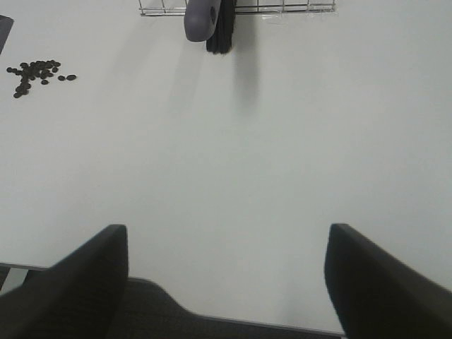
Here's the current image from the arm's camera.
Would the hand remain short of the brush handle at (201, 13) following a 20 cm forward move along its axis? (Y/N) Y
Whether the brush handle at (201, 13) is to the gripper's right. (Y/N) N
